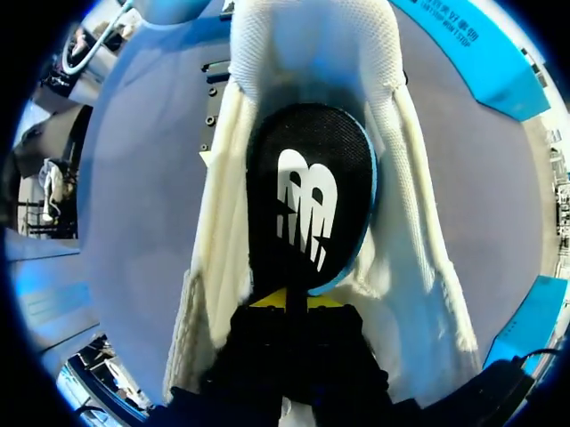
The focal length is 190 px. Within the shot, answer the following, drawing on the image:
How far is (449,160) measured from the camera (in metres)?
0.14

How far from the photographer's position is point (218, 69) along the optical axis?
0.08 m

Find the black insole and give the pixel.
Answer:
[310, 199]

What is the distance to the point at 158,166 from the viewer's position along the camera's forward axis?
0.442 feet

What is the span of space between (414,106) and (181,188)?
23.3 centimetres

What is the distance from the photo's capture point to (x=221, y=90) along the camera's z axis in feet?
0.28

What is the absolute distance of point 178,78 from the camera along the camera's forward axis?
0.14 meters

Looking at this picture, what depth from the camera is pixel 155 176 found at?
0.442 feet

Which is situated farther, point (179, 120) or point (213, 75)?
point (179, 120)

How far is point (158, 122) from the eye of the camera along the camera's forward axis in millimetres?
136

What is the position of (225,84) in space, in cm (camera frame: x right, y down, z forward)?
(-4.2, -8.0, 8.4)

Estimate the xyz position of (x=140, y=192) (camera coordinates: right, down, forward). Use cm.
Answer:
(-15.3, -2.6, 13.4)

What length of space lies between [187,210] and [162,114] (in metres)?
0.12

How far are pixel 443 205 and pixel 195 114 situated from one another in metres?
0.25

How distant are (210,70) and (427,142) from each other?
186 millimetres

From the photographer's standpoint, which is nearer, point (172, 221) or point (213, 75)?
point (213, 75)

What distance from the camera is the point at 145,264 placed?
0.13 metres

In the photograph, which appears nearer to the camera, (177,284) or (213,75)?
(213,75)
